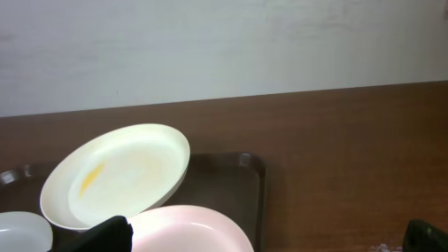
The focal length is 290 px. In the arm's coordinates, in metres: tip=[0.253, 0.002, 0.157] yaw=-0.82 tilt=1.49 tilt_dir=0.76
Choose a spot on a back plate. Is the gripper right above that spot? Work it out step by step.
Back plate: pixel (119, 174)
Spot straight below the gripper: below the image
Error right in the image ~ -0.225 m
Error up in the image ~ 0.253 m
Image right, in the arm's axes = (cos(yaw), sin(yaw)) = (cos(-0.82), sin(-0.82)) = (0.682, -0.731)
Image up, in the arm's axes = (-sin(yaw), cos(yaw)) = (0.731, 0.682)
Move = error right * image right + error up * image up = -0.225 * (0.682, -0.731) + 0.253 * (0.731, 0.682) = (0.031, 0.337) m
Goal = tip + move = (0.253, 0.002) + (0.031, 0.337) = (0.284, 0.339) m
Length of the move = sqrt(0.031**2 + 0.337**2) = 0.338 m
Lined up (within 0.02 m)? 0.338 >= 0.02, so no
